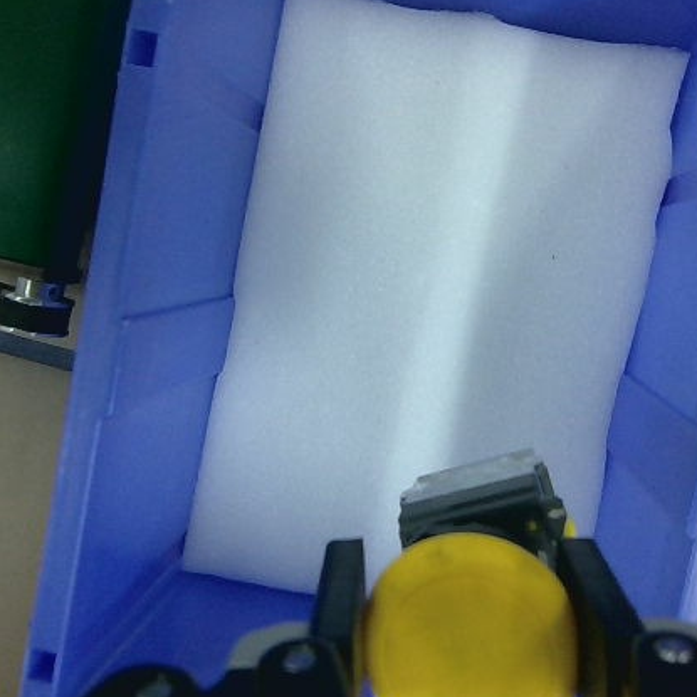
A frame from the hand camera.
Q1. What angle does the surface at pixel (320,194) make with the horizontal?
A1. 4°

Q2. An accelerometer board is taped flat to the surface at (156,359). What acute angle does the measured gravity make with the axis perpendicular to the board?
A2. 88°

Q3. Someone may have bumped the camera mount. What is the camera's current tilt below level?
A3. 79°

